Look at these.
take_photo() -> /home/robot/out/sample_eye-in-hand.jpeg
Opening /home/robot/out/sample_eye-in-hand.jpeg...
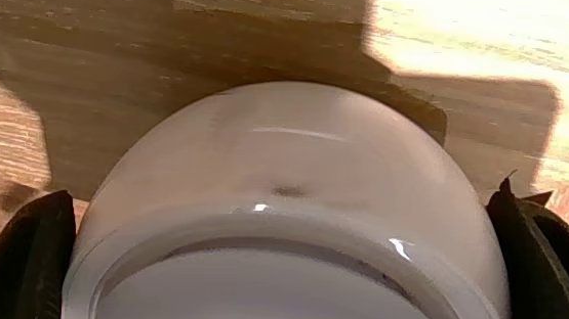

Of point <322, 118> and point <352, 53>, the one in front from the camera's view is point <322, 118>.
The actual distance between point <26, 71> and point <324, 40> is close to 66 mm.
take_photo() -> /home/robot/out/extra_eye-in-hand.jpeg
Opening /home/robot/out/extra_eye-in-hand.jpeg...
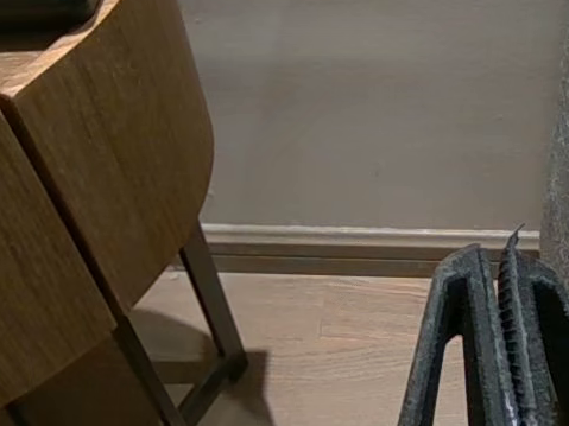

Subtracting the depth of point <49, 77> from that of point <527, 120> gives 336 mm.
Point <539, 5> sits 627 mm from the camera.
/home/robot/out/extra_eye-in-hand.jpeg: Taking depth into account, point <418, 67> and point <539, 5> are 118 mm apart.
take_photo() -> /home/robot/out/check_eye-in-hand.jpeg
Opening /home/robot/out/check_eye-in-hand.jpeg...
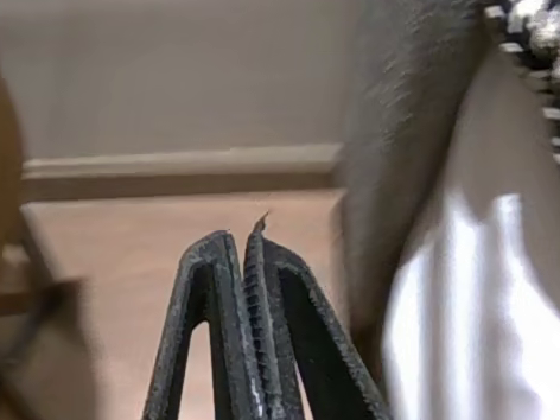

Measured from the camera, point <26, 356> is 936 mm away.
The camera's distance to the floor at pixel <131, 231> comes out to 1048 mm.
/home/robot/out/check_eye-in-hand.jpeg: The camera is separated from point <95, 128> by 954 mm.
